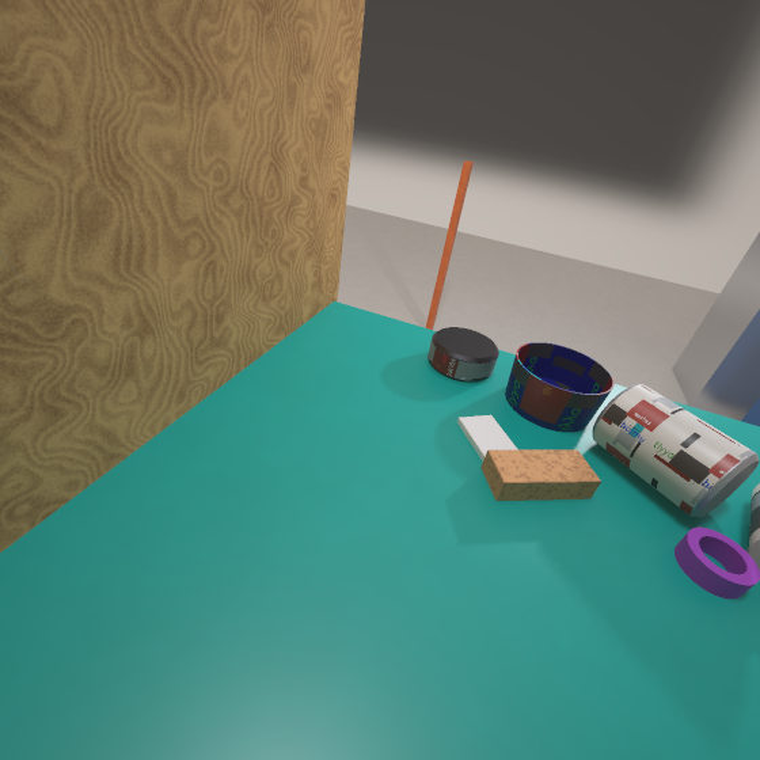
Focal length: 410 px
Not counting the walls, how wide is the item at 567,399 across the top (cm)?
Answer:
10.2 centimetres
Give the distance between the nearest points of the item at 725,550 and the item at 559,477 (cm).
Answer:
6.9 centimetres
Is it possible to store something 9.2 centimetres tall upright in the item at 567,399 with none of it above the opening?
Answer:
no
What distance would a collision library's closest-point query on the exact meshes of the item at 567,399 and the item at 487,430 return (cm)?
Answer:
4.0 centimetres
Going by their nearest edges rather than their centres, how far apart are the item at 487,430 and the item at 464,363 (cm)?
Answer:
6.6 centimetres
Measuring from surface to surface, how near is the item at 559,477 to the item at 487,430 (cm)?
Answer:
0.5 centimetres
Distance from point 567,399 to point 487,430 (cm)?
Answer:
8.8 centimetres
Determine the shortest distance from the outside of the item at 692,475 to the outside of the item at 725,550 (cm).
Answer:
1.4 centimetres
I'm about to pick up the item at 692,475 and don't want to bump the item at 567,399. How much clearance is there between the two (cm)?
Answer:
1.4 centimetres
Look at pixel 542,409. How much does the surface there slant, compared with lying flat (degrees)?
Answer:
85 deg
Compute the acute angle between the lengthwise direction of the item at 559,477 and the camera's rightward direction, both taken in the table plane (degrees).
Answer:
8 deg
